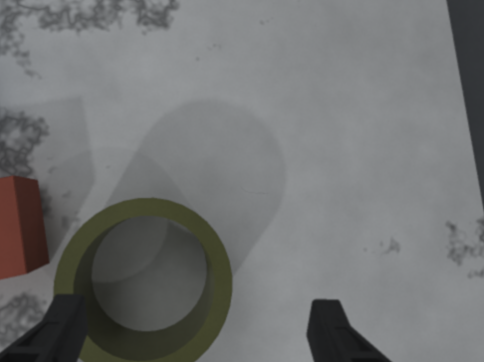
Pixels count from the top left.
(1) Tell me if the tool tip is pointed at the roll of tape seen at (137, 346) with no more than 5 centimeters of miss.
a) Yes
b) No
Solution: b
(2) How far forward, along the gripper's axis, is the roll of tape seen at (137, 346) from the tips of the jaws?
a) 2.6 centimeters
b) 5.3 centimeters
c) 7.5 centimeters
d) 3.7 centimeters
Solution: c
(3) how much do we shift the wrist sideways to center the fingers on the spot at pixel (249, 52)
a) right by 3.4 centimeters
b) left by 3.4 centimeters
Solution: a
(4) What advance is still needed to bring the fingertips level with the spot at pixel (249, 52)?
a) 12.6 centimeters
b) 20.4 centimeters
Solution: b
